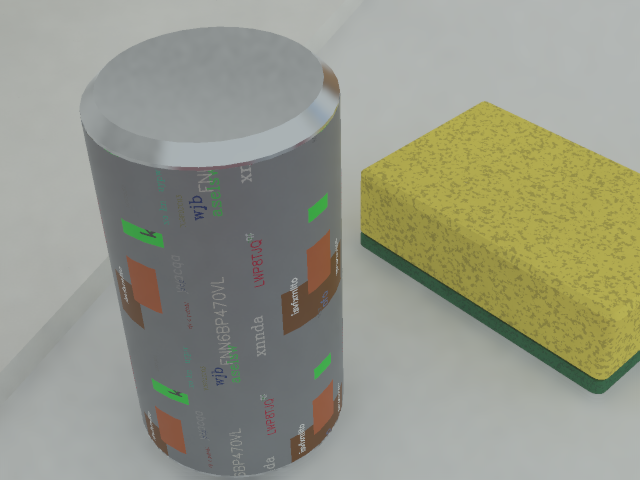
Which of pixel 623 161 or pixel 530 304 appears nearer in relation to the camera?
pixel 530 304

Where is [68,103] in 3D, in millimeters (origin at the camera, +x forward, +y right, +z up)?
(452, -116, 63)

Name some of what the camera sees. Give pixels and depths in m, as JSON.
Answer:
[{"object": "sponge", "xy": [517, 237], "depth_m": 0.330}]

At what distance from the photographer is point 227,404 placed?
0.899ft

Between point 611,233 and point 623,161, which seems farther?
point 623,161

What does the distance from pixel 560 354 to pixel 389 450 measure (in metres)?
0.067

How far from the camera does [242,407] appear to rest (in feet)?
0.903

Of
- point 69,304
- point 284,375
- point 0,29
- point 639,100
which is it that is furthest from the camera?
point 0,29

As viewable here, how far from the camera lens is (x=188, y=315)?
0.254 meters

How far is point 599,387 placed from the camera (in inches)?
12.58

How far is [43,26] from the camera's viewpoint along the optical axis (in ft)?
1.684

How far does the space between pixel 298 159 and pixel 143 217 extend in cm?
4.0

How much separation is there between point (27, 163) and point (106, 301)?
8.7 cm

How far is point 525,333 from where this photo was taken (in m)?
0.334

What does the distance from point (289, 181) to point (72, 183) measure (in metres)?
0.193

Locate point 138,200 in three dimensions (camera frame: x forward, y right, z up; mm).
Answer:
(234, -44, 9)

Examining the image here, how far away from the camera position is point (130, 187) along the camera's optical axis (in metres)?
0.233

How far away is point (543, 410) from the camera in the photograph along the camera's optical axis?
318 mm
